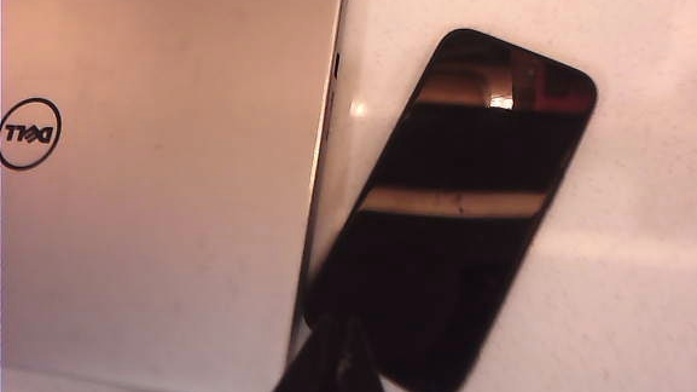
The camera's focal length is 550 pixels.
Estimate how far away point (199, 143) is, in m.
0.272
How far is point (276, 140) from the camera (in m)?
0.265
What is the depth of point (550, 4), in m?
0.280
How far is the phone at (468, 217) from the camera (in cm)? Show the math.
Physical size ≈ 7.8 cm
Opposite edges: (373, 170), (525, 246)
Apparent size = √((525 - 373)² + (246 - 170)²) = 170 px
Distance from the camera = focal length · physical size / apparent size = 550 · 7.8 / 170 = 25.2 cm
